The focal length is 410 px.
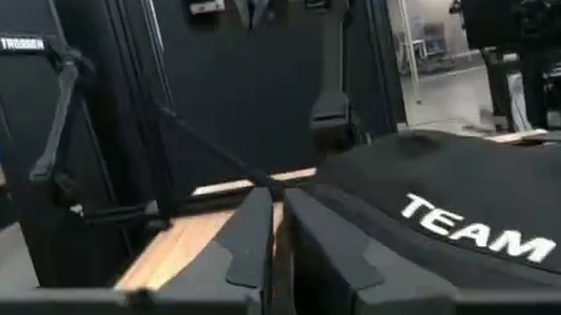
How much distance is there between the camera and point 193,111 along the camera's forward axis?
5.160ft

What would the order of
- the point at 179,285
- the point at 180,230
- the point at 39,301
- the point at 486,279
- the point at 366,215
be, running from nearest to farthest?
1. the point at 39,301
2. the point at 179,285
3. the point at 486,279
4. the point at 366,215
5. the point at 180,230

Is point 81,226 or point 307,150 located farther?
point 307,150

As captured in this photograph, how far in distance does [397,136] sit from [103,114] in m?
1.319

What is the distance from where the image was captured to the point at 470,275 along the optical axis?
330 mm

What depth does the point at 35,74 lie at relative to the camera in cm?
160.6

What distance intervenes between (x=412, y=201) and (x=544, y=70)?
2196 mm

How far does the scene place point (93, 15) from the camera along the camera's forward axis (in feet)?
4.712

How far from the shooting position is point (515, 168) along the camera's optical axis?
0.442 meters

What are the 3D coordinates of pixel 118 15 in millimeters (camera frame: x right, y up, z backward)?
(-311, 272, -735)

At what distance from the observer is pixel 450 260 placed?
350mm

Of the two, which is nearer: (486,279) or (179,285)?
(179,285)

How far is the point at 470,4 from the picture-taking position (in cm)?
195.3

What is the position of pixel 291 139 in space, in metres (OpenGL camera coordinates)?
(0.036, 0.067, -1.497)

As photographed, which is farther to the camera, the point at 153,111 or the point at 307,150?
the point at 307,150

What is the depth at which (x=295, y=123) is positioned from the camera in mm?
1476

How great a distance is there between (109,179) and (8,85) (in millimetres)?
655

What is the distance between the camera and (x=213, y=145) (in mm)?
777

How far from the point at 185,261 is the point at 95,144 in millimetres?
1149

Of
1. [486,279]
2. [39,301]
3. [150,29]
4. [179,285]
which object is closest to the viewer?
[39,301]

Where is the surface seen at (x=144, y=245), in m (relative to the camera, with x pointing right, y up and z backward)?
(-0.253, -0.163, -0.741)

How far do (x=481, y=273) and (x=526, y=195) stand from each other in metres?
0.114

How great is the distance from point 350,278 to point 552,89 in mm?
2569
